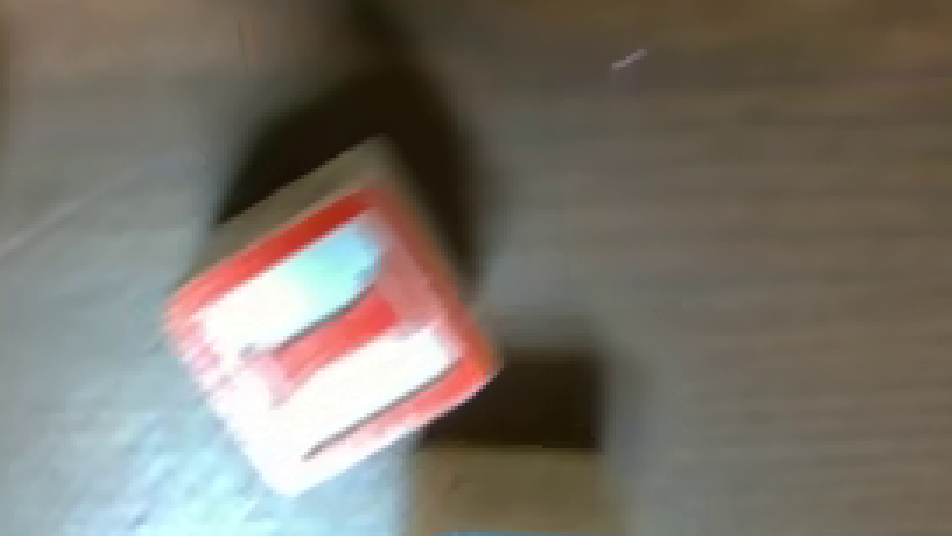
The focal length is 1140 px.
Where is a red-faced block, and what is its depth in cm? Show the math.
Pixel: (330, 345)
Endpoints: (208, 391), (442, 257)
Apparent size = sqrt((442 - 208)^2 + (391 - 257)^2) = 270 px
Real size: about 3.3 cm
Distance from the camera = focal length * real size / apparent size = 1140 * 3.3 / 270 = 13.9 cm
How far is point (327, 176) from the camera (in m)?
0.153
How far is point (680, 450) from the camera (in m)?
0.176
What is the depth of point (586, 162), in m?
0.164
